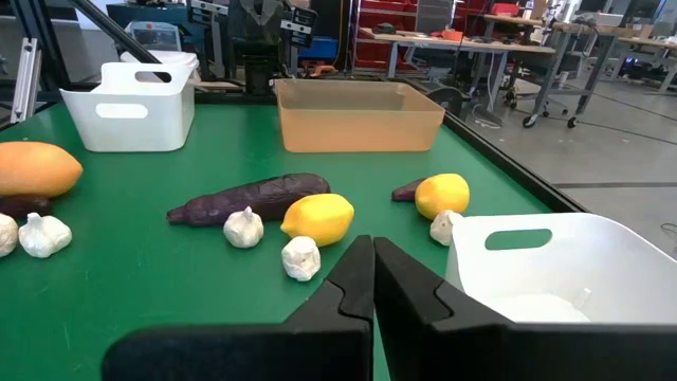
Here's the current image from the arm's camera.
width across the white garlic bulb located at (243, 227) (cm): 3.4
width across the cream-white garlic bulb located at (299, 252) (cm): 3.3
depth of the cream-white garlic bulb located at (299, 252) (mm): 277
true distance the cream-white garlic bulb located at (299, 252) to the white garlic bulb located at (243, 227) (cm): 6.4
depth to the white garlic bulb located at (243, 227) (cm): 30.7
